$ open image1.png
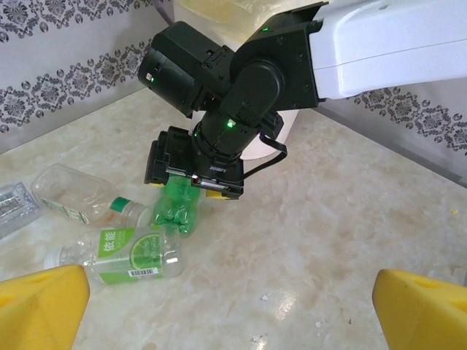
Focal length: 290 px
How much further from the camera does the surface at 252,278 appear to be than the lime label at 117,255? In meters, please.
0.054 m

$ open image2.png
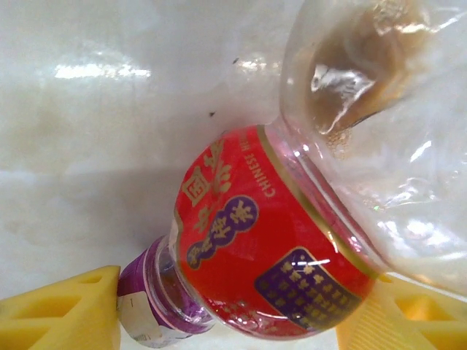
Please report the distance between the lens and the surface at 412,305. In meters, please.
0.072 m

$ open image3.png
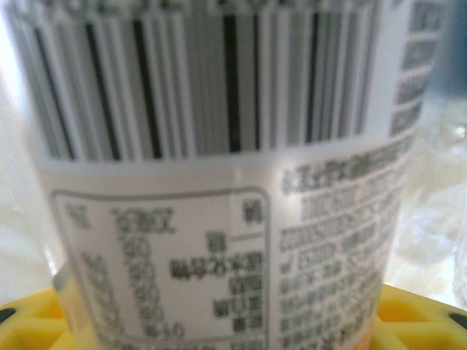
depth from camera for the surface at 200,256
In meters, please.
0.043 m

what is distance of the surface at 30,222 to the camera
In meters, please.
0.079 m

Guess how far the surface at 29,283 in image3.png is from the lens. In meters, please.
0.086 m

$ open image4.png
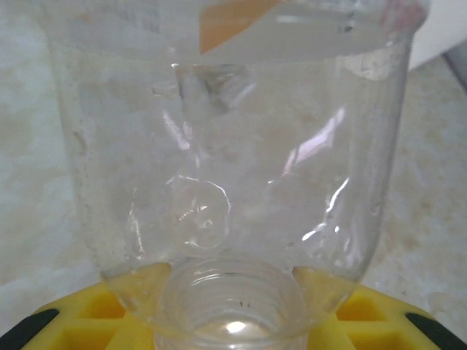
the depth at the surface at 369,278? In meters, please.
0.331 m

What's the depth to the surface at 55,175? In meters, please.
0.239 m

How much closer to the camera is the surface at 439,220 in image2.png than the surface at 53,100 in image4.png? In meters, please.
0.127 m

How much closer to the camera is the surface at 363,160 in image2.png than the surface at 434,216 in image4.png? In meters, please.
0.293 m

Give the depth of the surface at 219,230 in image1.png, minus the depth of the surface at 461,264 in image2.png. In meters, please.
0.297 m

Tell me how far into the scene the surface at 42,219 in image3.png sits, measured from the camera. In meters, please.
0.080 m

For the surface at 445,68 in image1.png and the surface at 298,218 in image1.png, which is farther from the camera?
the surface at 298,218 in image1.png

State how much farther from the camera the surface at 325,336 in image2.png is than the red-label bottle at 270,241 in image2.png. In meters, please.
0.084 m

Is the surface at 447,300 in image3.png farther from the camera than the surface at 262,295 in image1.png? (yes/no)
no

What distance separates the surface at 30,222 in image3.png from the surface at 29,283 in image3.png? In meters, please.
0.022 m

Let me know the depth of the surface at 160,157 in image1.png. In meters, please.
0.342 m

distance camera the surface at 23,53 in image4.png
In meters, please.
0.256 m

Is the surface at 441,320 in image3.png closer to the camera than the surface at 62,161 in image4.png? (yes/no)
yes

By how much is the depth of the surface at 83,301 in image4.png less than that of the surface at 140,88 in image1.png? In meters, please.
0.594 m

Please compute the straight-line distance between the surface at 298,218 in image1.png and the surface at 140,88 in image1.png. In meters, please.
0.461 m

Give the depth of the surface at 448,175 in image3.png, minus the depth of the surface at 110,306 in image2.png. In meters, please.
0.025 m

